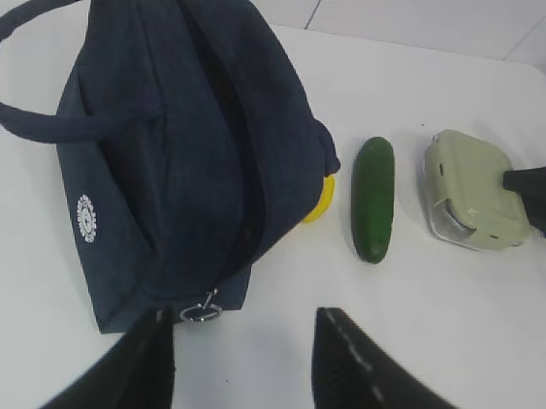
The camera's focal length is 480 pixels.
<question>Coming at the cucumber seen at (376, 235) from the side opposite the gripper: is that from the left or right in the image? Answer in JSON.</question>
<answer>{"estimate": "right"}</answer>
<question>If this image were split down the middle into two tiles, which tile would lack the cucumber seen at (376, 235), left or right? Answer in JSON.</question>
<answer>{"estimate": "left"}</answer>
